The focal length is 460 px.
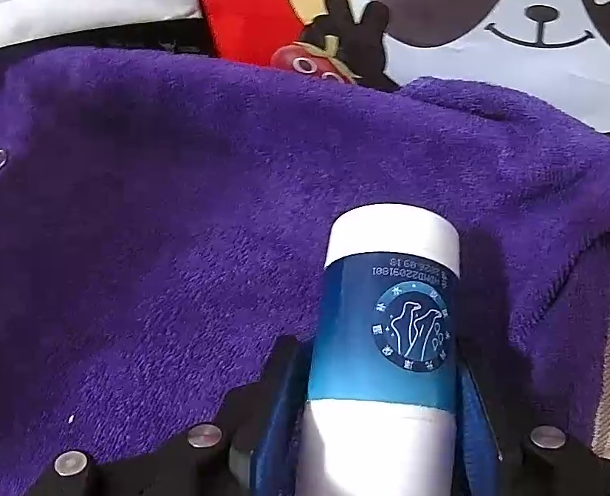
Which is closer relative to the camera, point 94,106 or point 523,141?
point 523,141

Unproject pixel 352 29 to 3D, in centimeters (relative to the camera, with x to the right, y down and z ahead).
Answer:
(1.3, -6.5, 12.4)

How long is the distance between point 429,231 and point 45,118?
0.600 feet

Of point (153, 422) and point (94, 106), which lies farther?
point (94, 106)

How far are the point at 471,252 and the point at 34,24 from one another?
0.199 m

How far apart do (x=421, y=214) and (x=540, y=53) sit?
5.8 cm

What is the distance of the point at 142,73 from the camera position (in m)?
0.156

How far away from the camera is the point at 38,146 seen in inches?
7.28

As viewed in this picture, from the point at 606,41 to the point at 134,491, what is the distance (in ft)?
0.490

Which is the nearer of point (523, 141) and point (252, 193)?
point (523, 141)

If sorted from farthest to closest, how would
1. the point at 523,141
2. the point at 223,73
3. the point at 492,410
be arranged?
the point at 223,73
the point at 523,141
the point at 492,410

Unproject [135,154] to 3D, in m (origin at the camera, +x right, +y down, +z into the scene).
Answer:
(-0.069, -0.036, 0.170)

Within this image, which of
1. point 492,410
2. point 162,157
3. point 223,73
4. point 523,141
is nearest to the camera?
point 492,410

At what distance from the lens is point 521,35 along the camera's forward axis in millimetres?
102

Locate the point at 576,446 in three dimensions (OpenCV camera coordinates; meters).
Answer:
(0.047, 0.037, 0.066)

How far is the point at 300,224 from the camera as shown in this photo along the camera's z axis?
5.75 inches

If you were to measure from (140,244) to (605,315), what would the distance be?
145mm

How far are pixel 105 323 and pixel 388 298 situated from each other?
9.8 cm

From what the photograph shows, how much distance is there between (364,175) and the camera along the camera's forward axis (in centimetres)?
13.7

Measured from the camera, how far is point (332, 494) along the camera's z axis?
80mm

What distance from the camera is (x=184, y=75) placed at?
0.493ft

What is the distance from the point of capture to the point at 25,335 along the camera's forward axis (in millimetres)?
143

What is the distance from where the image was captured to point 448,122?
12.0 centimetres
